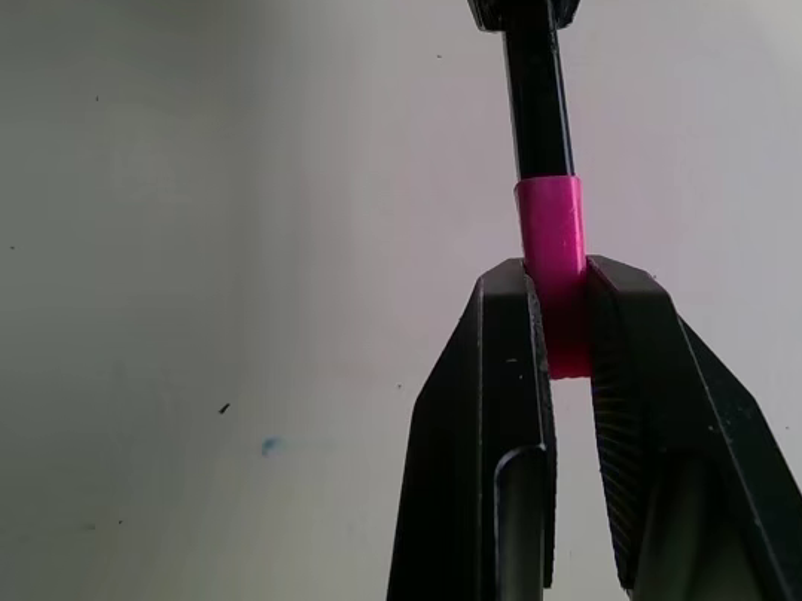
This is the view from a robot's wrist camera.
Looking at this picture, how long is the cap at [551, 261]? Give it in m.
approximately 0.031m
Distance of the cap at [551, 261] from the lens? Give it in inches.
approximately 3.6in
